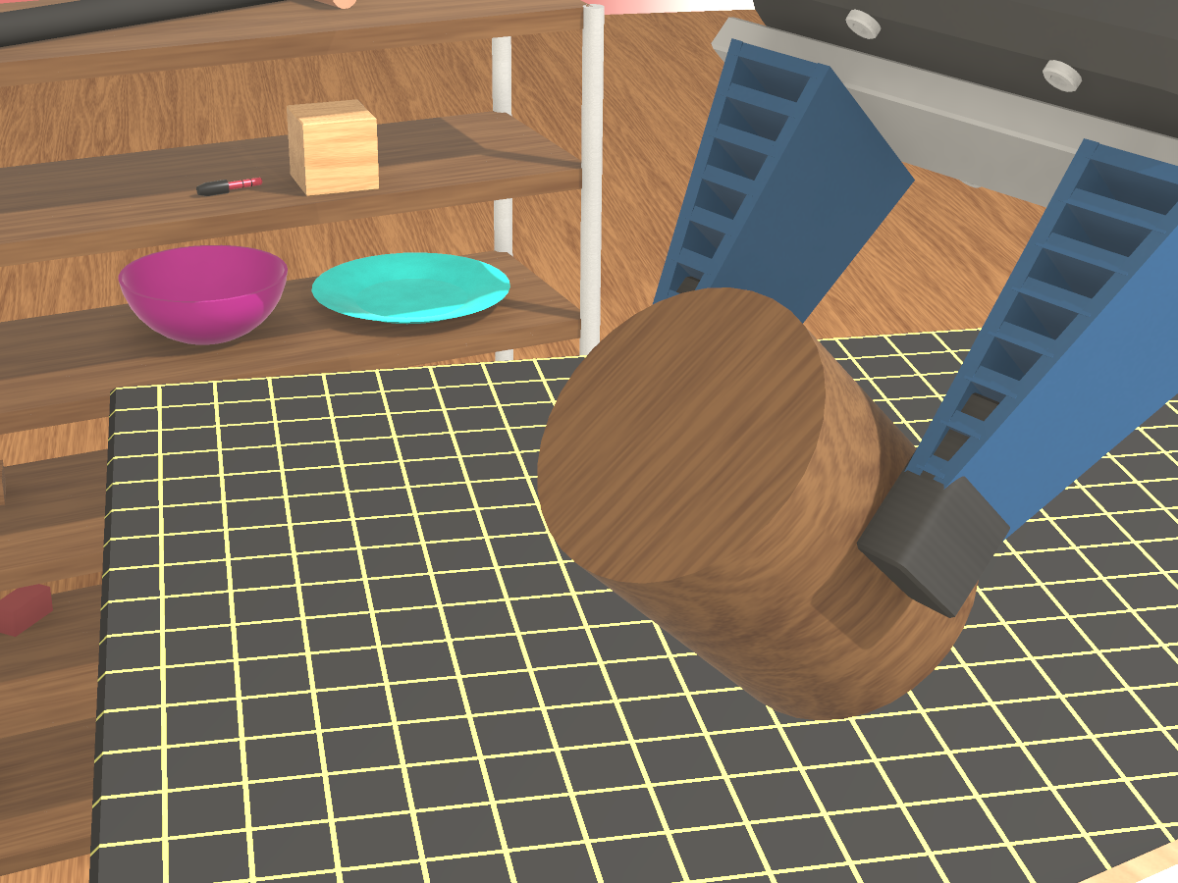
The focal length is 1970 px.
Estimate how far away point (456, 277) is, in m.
1.804
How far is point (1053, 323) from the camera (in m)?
0.251
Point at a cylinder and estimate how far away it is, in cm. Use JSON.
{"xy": [740, 501], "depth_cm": 24.1}
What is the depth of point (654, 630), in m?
0.471
